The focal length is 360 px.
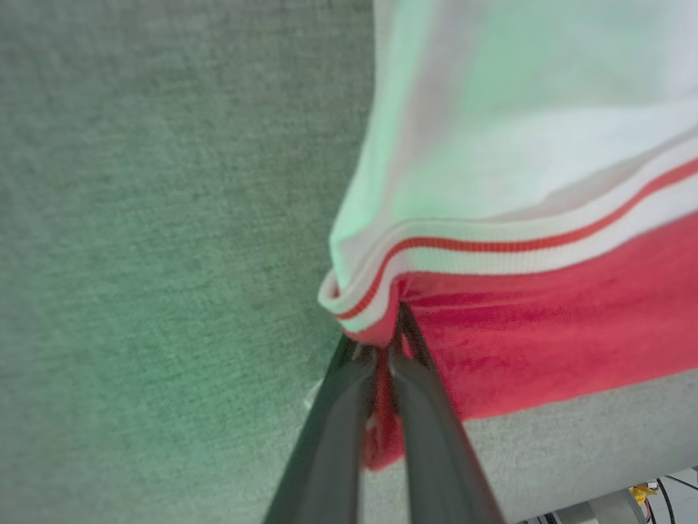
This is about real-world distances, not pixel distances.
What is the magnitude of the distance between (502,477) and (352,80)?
6.57 inches

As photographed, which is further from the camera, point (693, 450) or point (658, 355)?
point (693, 450)

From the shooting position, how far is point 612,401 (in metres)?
0.13

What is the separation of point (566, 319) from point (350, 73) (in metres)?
0.09

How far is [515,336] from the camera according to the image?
0.10 meters

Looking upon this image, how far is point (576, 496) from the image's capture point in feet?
0.55

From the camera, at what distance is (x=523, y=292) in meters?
0.09

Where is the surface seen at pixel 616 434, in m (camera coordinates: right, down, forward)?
(0.116, 0.076, 0.144)

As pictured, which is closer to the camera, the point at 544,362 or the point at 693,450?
the point at 544,362

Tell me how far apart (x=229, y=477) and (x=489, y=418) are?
0.09 meters

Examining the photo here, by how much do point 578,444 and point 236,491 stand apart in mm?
138

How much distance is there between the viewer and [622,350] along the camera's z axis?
11.2cm

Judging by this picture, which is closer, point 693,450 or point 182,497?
point 182,497

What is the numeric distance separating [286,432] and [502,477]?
0.10m

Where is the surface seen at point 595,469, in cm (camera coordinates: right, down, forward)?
(11.7, 9.9, 15.7)

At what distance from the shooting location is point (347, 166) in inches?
2.95

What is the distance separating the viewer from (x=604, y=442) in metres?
0.15

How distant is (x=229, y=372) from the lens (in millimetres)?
99

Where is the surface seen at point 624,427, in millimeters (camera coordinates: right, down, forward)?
(119, 72, 142)

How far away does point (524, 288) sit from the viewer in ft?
0.30

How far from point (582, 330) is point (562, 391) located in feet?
0.10
